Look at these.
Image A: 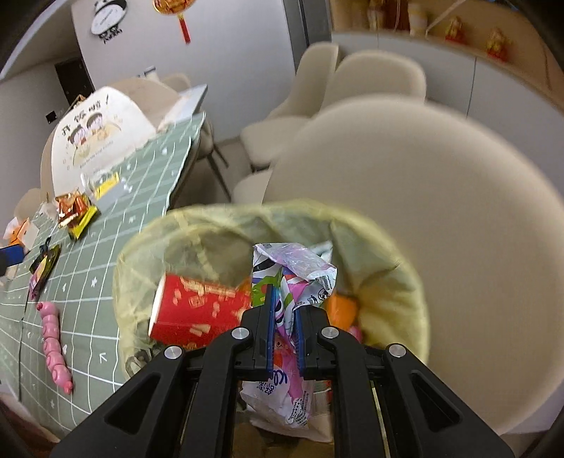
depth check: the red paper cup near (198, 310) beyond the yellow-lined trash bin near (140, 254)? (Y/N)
N
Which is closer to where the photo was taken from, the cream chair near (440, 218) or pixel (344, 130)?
the cream chair near (440, 218)
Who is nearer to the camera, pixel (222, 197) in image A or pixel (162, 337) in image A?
pixel (162, 337) in image A
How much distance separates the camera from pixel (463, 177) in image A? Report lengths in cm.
10.1 cm
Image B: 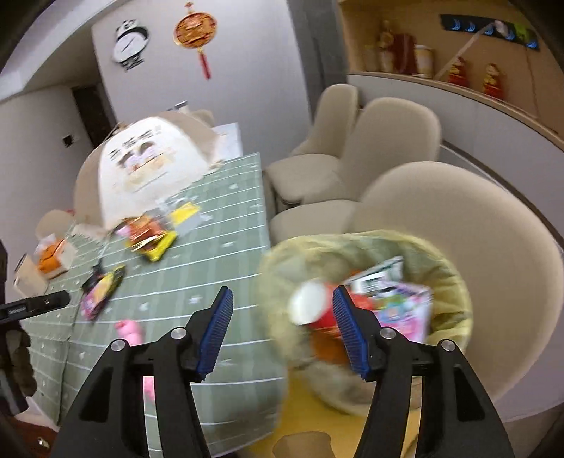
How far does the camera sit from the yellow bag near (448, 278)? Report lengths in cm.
20.9 cm
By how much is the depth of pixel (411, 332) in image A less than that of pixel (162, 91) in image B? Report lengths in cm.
129.3 cm
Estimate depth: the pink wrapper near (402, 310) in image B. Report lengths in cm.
20.5 cm
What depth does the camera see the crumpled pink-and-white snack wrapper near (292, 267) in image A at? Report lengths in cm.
11.1 cm
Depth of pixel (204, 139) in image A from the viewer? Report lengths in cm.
117.8 cm
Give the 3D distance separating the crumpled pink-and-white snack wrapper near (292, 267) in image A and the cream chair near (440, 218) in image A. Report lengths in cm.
10.8 cm
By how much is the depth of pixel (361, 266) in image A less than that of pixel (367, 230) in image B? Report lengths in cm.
12.7 cm
